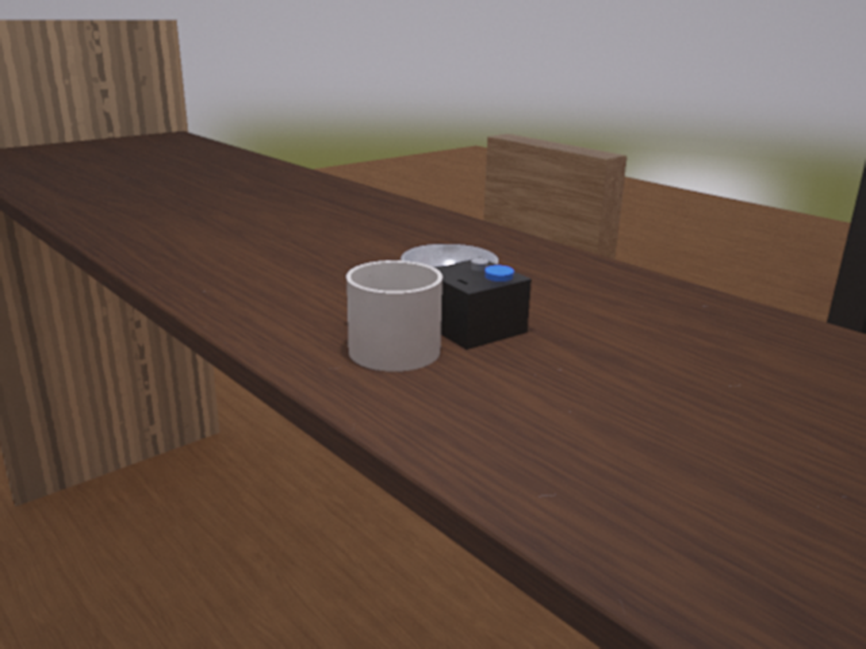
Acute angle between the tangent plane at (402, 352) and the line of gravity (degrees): 0
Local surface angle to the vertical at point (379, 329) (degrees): 0
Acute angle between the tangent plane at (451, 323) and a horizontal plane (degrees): 90
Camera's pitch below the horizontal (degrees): 23
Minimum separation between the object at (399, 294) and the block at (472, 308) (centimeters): 1.6
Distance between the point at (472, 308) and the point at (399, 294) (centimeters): 9.5
